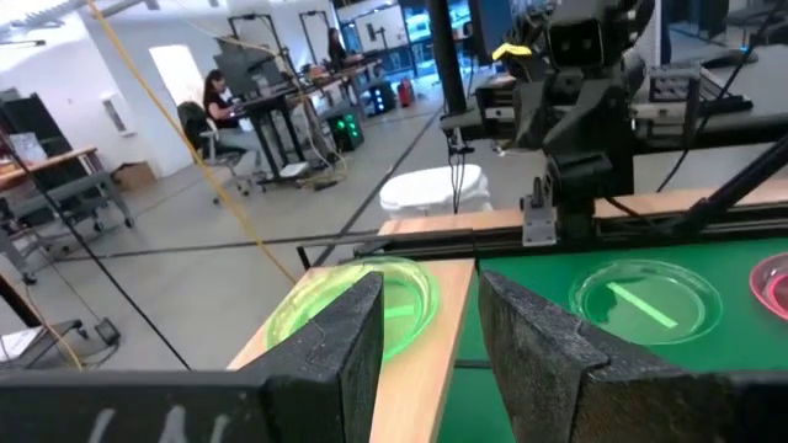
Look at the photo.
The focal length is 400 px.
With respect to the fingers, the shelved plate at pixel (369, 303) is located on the left.
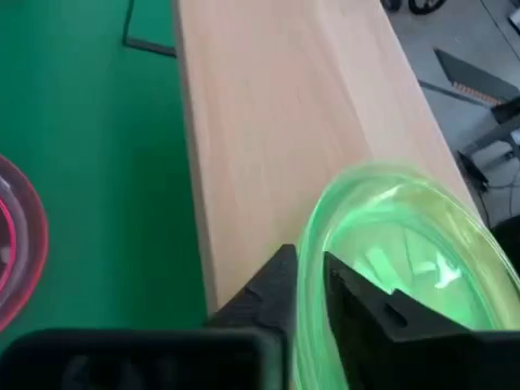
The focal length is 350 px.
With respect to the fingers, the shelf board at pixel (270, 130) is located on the left.
